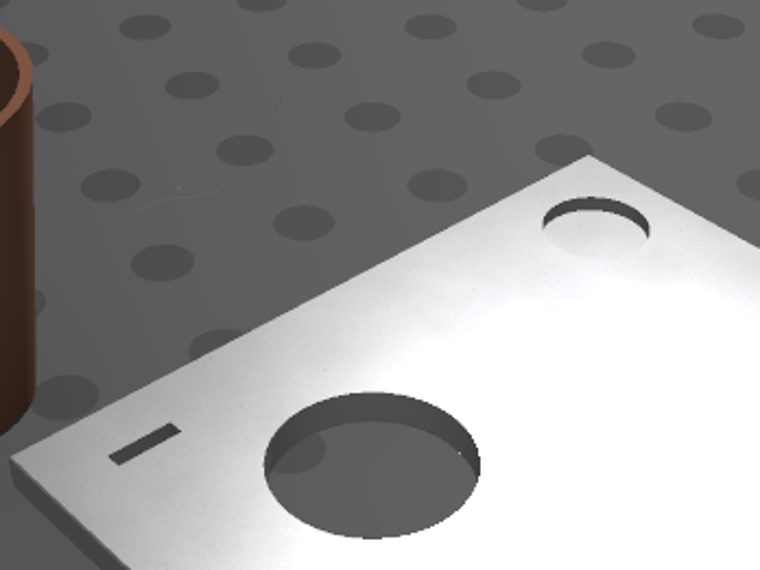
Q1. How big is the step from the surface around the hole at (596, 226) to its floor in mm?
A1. 5

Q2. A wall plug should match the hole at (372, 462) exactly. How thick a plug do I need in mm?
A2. 51

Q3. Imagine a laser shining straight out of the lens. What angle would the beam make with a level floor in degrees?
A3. 37

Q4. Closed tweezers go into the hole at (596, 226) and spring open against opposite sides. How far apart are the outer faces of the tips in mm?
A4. 30

